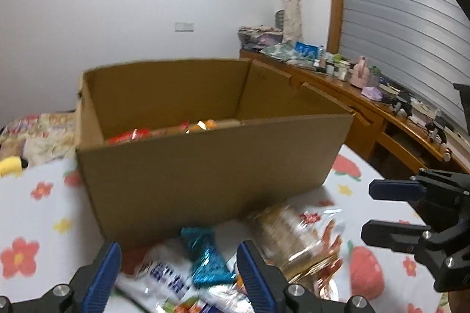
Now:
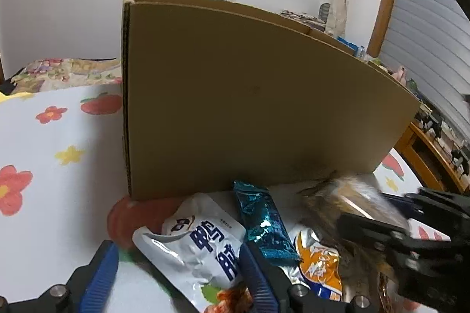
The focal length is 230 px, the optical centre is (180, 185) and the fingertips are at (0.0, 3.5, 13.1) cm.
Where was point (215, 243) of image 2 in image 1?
[167, 276]
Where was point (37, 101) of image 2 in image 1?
[27, 177]
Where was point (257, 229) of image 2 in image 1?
[199, 262]
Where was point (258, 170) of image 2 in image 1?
[206, 214]
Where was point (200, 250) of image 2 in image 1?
[157, 282]
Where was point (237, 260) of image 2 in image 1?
[185, 285]
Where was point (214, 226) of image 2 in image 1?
[167, 265]
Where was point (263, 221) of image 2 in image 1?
[204, 256]
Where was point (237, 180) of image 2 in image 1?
[186, 228]
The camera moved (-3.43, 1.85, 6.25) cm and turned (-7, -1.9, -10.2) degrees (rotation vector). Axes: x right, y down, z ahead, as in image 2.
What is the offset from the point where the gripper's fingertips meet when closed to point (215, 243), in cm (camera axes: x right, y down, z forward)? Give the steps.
Match in image 1: (167, 276)
Lens distortion: small
With the camera's turn undone = (167, 276) rotated by (7, 1.9, 10.2) degrees = (162, 242)
Disparity in x = 162 - 215 = -53 px
Pixels from centre = 162 - 180 = -18 px
Depth = (focal length * move right - pixels from centre * move ahead) / disparity = (230 * (-3.43) - (-18) * 6.25) / (-53) = (-788.9 - (-112.5)) / (-53) = -676.4 / (-53) = 12.8 cm
Right of the camera = (x - centre x) * depth / focal length = (215 - 180) * 12.8 / 230 = 1.9 cm
Down from the camera = (y - centre y) * depth / focal length = (243 - 185) * 12.8 / 230 = 3.2 cm
From the fingertips = (right, down, depth) - fingertips = (1.9, 3.2, 12.8) - (0.0, 3.5, 13.1) = (1.9, -0.3, -0.3) cm
Between the fingers? yes
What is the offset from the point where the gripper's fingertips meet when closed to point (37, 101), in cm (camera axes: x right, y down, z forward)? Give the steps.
Match in image 1: (27, 177)
Lens distortion: too large to triangulate
Estimated depth: about 23.2 cm
Right of the camera: about -17.9 cm
Down from the camera: about -10.5 cm
From the fingertips = (right, down, depth) - fingertips = (-17.9, -10.5, 23.2) - (0.0, 3.5, 13.1) = (-17.9, -14.0, 10.1) cm
Between the fingers? no
